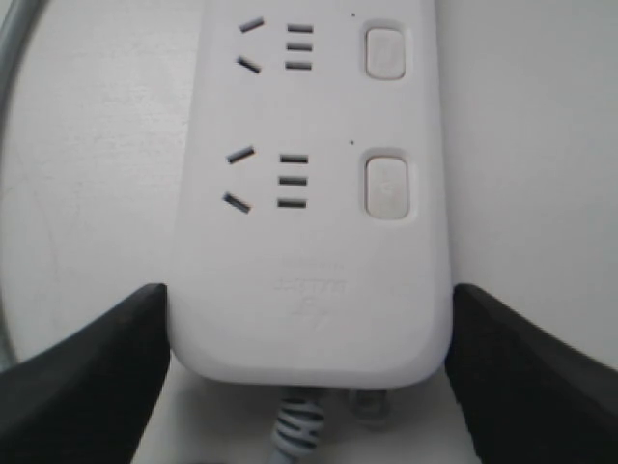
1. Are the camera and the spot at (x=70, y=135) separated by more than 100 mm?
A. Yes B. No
A
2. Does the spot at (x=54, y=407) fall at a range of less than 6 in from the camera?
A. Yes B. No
A
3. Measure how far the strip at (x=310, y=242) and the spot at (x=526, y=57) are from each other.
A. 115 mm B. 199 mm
A
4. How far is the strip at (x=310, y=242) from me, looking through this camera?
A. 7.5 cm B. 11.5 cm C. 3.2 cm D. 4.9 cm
B
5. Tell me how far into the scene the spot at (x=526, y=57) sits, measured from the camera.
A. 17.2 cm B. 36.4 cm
A
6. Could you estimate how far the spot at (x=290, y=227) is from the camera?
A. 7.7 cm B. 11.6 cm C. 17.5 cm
B
